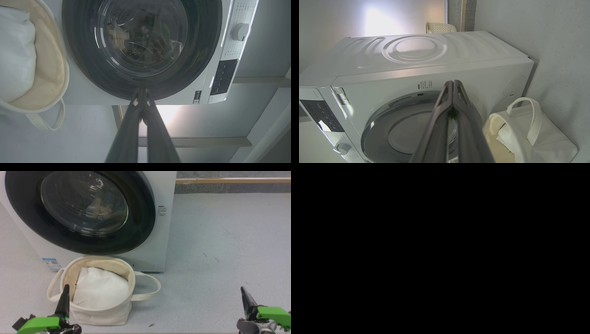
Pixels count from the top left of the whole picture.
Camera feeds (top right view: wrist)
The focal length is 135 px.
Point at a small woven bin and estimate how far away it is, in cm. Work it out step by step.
Position in the image: (441, 27)
Edge pixels: (426, 27), (456, 27)
Span in the image = 456 − 426 = 30 px
True span ≈ 26.8 cm
Depth = focal length × true span ÷ span in the image = 135 × 26.8 ÷ 30 = 120.6 cm
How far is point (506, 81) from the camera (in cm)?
56.5
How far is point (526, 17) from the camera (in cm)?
61.2
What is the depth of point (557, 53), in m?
0.484
